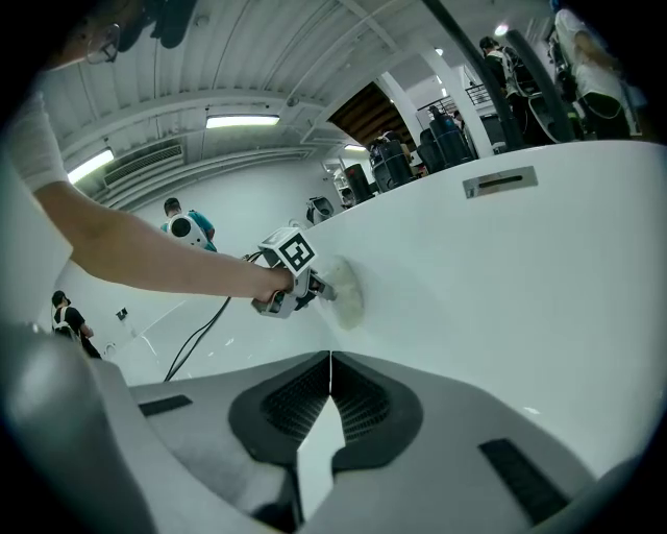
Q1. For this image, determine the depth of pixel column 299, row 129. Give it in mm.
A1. 2586

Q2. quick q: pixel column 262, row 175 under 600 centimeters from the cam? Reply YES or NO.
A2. YES.

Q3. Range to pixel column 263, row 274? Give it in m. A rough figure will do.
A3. 0.28

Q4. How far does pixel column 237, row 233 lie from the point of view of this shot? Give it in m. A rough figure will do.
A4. 2.49

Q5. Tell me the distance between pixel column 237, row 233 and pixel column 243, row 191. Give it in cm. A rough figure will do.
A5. 85

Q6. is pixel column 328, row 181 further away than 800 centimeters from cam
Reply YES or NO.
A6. NO.

